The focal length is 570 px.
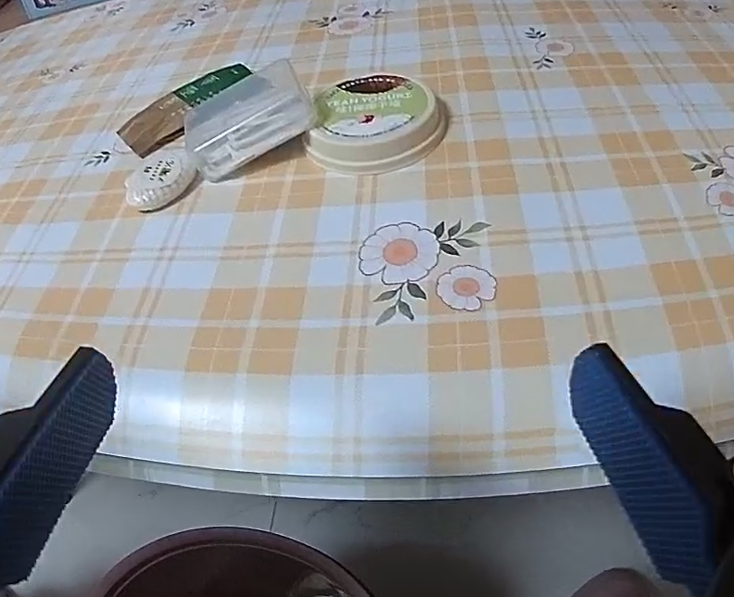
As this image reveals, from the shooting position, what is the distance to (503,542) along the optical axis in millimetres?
632

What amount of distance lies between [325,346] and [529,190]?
13.3 centimetres

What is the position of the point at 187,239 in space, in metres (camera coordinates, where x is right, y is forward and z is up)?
(-0.097, 0.297, 0.030)

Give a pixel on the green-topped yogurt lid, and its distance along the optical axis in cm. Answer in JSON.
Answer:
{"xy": [377, 120], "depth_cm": 31.4}

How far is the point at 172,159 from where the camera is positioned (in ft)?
1.053

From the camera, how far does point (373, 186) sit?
0.305 m

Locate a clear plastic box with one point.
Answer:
(250, 130)

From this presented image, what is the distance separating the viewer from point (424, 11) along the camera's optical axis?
1.461 ft

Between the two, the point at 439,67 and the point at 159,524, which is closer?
the point at 439,67

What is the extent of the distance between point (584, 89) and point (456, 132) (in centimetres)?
9.9

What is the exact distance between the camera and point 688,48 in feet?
1.176

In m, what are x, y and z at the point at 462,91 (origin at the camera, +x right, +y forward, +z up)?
(0.064, 0.353, 0.134)

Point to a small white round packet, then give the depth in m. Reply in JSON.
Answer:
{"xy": [158, 176], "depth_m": 0.315}

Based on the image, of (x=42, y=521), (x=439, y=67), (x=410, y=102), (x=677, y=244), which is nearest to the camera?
(x=42, y=521)

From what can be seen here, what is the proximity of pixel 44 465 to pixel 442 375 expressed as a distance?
16.6cm

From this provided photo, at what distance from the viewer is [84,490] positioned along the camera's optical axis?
2.373 feet

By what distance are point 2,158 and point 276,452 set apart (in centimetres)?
35.6

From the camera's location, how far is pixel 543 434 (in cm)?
21.1

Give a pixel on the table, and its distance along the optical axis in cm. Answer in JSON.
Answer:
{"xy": [250, 343], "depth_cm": 24.8}

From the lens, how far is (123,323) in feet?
0.870

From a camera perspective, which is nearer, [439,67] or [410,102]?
[410,102]
